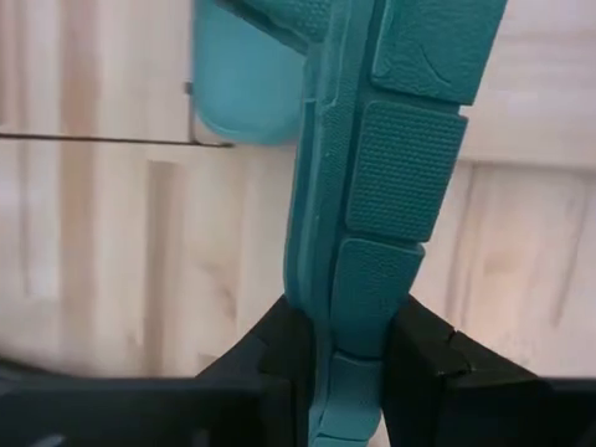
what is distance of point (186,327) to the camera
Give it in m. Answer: ~0.342 metres
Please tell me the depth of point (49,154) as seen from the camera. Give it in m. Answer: ~0.355 metres
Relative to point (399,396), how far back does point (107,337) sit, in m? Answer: ~0.290 metres
